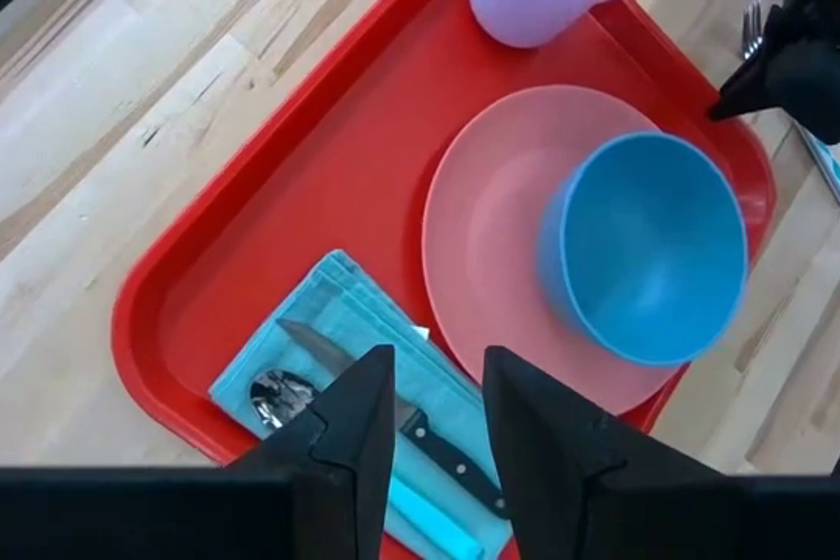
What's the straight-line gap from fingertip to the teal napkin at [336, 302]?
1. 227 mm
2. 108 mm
1
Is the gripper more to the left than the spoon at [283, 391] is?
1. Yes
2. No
2
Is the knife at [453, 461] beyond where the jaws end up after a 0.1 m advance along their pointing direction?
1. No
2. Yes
2
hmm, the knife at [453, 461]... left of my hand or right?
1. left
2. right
2
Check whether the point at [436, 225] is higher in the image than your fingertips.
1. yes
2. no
1
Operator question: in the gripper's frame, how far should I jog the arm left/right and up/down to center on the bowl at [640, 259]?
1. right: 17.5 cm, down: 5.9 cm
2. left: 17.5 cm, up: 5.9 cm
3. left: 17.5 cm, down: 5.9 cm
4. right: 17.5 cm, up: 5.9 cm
1
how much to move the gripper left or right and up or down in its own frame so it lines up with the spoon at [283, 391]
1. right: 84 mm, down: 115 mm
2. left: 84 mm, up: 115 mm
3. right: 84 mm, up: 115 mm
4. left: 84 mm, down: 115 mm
4
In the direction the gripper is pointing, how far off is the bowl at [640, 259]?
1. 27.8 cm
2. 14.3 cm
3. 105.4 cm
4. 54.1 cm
1
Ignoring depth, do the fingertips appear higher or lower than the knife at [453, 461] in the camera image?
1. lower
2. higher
2
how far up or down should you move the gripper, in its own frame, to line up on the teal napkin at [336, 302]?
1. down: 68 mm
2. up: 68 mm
1
